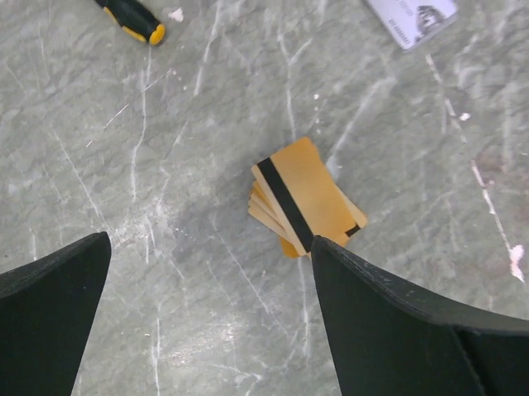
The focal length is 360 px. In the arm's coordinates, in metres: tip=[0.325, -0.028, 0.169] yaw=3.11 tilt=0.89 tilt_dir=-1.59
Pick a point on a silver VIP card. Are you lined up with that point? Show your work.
Silver VIP card: at (414, 18)
Where the gripper would land if lowered straight down: (220, 222)
Offset right in the picture ≈ 0.161 m
Offset up in the picture ≈ 0.173 m
Picture right, in the arm's axes = (cos(yaw), sin(yaw)) = (cos(3.11), sin(3.11)) = (-1.000, 0.032)
Picture up, in the arm's axes = (-sin(yaw), cos(yaw)) = (-0.032, -1.000)
Move = offset right * picture right + offset up * picture up = 0.161 * (-1.000, 0.032) + 0.173 * (-0.032, -1.000) = (-0.167, -0.168) m
New position = tip + move = (0.325, -0.028) + (-0.167, -0.168) = (0.158, -0.196) m
Length of the move = sqrt((-0.167)^2 + (-0.168)^2) = 0.237 m
Lined up (within 0.02 m)? 0.237 >= 0.02, so no
